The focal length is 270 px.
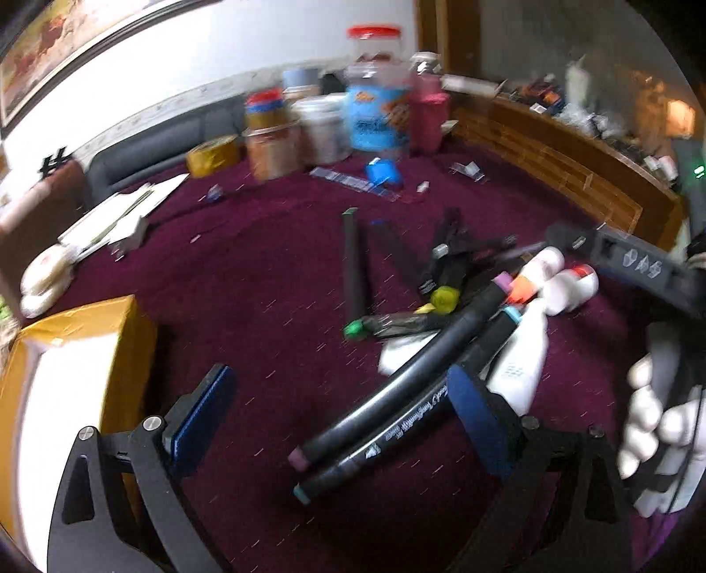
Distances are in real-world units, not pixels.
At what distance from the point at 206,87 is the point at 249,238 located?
1.534 m

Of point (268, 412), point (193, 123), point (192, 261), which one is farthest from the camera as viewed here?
point (193, 123)

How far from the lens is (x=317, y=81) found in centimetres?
40.2

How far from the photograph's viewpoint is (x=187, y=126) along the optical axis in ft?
3.441

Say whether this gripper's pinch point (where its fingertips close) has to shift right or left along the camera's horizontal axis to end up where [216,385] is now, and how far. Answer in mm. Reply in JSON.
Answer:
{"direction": "left", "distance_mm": 45}

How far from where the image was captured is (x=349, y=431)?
0.381 ft

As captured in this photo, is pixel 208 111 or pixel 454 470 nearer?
pixel 454 470

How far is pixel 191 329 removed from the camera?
0.193m

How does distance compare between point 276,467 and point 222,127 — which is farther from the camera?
point 222,127

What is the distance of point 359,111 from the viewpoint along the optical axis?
0.341m

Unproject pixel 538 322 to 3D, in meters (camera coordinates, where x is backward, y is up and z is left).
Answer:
(-0.147, -0.022, -0.134)

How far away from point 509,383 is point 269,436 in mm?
135

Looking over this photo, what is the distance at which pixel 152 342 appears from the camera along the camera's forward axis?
172 millimetres

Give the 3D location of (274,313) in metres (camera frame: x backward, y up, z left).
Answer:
(-0.200, -0.018, 0.049)

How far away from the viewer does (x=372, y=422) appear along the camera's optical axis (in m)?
0.116

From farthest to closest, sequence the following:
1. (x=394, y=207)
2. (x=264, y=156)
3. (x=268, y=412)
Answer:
(x=264, y=156) > (x=394, y=207) > (x=268, y=412)

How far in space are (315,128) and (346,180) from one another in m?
0.107

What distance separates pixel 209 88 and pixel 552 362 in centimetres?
178.5

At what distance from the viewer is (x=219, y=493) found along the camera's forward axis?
109mm

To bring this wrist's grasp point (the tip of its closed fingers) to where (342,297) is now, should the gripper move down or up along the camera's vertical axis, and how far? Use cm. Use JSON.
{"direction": "up", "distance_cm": 2.9}

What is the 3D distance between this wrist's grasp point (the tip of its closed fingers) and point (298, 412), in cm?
4.6

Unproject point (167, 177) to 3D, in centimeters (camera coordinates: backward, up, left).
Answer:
(-47.6, 24.7, 37.9)

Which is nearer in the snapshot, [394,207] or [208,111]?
[394,207]

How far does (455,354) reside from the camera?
0.118 meters

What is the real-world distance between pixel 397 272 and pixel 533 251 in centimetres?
14.8

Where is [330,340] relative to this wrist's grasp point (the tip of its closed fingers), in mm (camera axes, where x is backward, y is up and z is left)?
(-50, 1, 6)

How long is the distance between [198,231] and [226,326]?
6.53 inches
